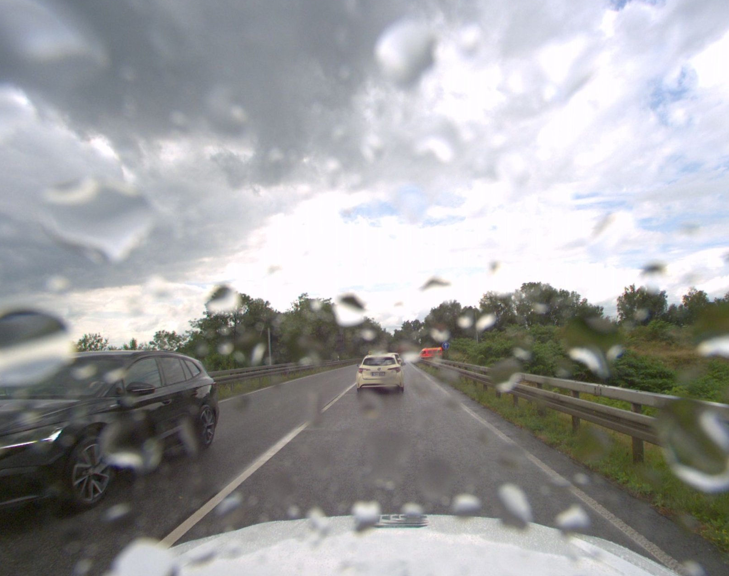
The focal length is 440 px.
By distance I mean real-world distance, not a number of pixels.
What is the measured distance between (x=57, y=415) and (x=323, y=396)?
423 inches

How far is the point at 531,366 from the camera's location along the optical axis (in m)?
25.8

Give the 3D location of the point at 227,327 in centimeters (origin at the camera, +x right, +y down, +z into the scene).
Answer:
(-2041, 603, 6660)

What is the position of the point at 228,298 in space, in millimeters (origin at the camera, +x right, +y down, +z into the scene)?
(-20205, 1687, 66877)

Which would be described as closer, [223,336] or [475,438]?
[475,438]

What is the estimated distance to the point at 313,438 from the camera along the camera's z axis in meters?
7.35

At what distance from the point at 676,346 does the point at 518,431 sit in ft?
200

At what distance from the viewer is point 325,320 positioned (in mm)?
59140

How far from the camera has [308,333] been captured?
4842 cm

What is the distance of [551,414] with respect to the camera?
9.24m

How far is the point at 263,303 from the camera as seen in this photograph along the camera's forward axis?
69.9 meters

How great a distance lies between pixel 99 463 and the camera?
189 inches

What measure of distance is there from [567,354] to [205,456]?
28666 mm

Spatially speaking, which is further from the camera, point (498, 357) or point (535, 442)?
point (498, 357)

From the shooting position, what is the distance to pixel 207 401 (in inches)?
280

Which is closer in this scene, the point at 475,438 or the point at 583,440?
the point at 583,440

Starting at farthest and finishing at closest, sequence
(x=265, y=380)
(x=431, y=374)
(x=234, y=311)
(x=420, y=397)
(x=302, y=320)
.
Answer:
(x=234, y=311) > (x=302, y=320) > (x=431, y=374) > (x=265, y=380) > (x=420, y=397)

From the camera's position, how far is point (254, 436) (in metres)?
7.95

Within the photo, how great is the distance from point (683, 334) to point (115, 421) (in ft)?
238

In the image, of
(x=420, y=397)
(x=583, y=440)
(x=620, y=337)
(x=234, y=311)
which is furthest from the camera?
(x=234, y=311)

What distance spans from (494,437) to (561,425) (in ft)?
6.43

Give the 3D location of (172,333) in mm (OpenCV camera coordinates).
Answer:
(-27068, 6496, 63251)

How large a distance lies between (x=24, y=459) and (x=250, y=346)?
69.5m
